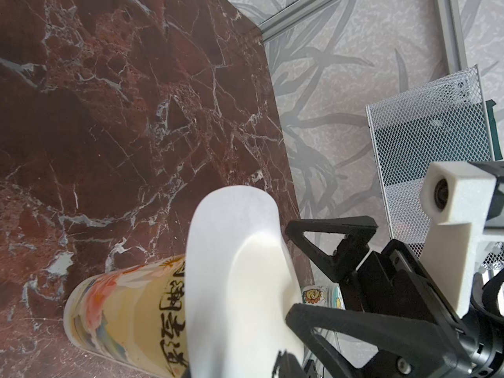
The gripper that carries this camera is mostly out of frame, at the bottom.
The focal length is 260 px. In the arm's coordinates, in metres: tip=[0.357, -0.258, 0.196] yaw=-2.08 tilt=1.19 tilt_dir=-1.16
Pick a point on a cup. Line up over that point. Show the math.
Cup: pixel (125, 306)
Spot straight below the gripper: (32, 347)
Error right in the image ≈ 0.010 m
Error up in the image ≈ 0.023 m
Image right, in the arm's axes = (cos(yaw), sin(yaw)) = (cos(-2.08), sin(-2.08)) = (-0.487, -0.873)
Image up, in the arm's axes = (-sin(yaw), cos(yaw)) = (0.873, -0.487)
Move = error right · image right + error up · image up = 0.010 · (-0.487, -0.873) + 0.023 · (0.873, -0.487) = (0.015, -0.020) m
Goal = tip + move = (0.357, -0.258) + (0.015, -0.020) = (0.372, -0.278) m
Length of the move = √(0.015² + (-0.020)²) = 0.025 m
Lined up already (within 0.02 m)? 0.025 ≥ 0.02, so no
